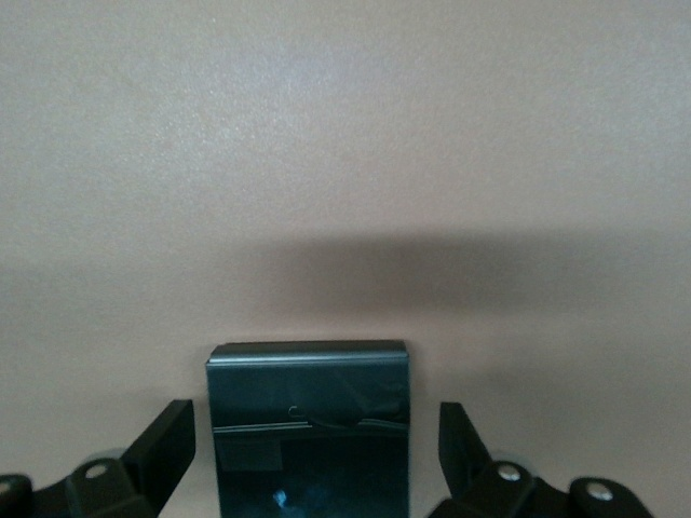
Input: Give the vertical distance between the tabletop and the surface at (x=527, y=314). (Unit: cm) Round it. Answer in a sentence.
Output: The surface at (x=527, y=314) is 0 cm above the tabletop.
